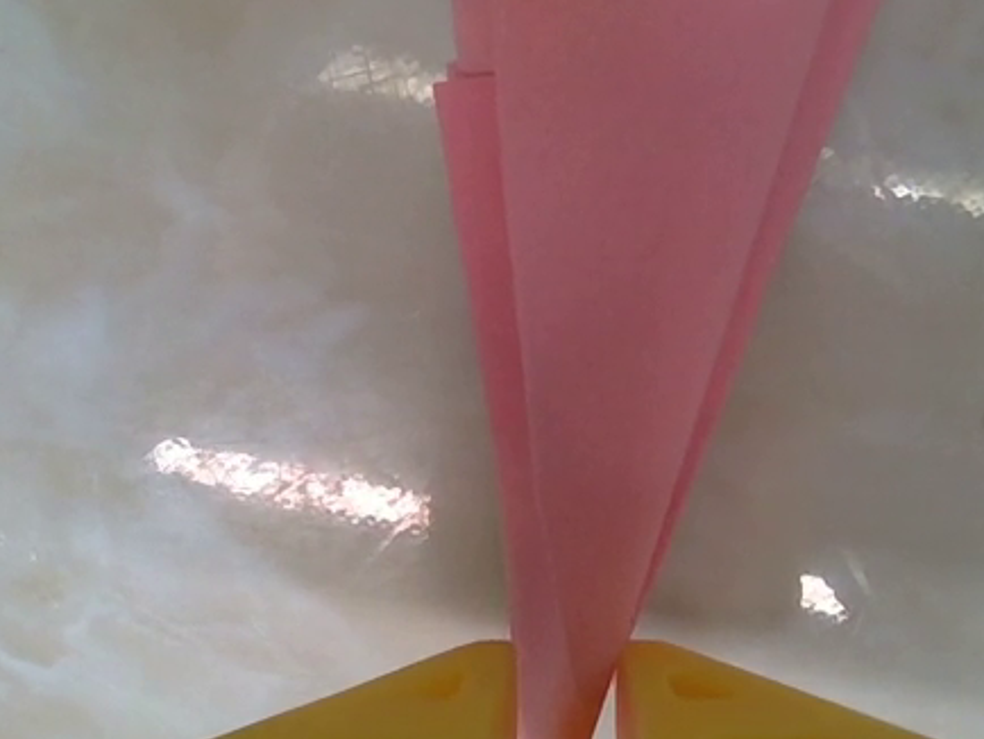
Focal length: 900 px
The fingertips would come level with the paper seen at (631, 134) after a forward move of 2.0 cm.
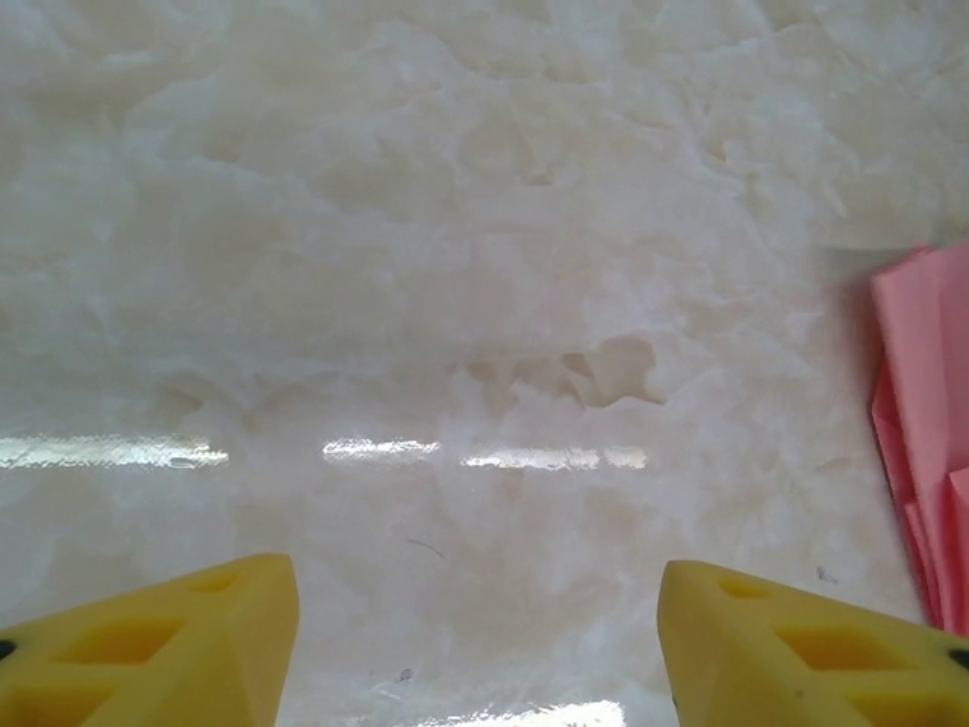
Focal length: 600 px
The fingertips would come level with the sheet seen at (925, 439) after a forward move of 15.1 cm.
